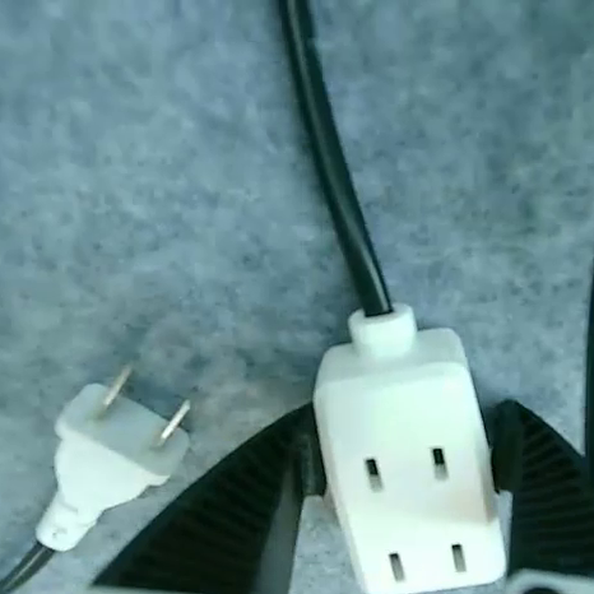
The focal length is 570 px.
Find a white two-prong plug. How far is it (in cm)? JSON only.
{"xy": [117, 449], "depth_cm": 11.7}
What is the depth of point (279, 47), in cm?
9.6
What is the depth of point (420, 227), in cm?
10.9
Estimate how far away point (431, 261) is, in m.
0.11
